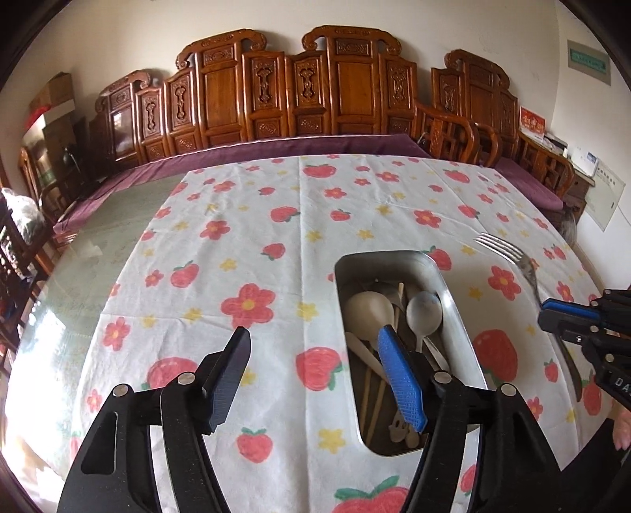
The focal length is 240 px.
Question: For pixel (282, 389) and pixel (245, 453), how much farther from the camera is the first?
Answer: 4.8cm.

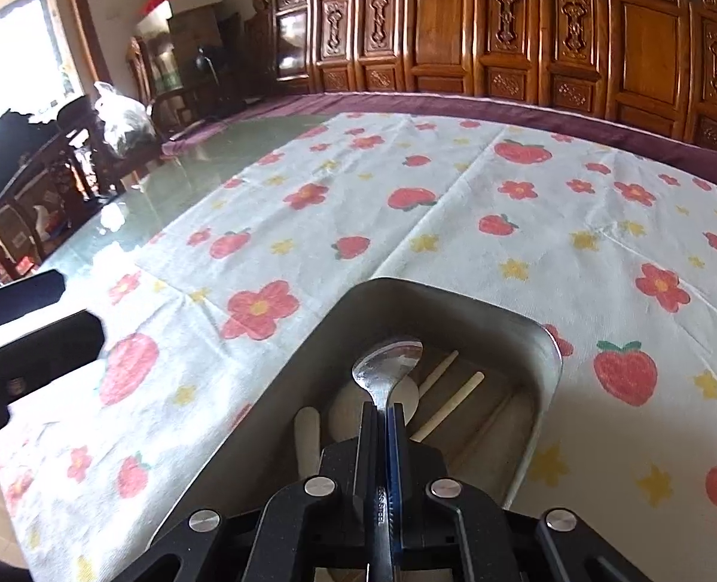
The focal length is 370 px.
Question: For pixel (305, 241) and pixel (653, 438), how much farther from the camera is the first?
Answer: 20.4cm.

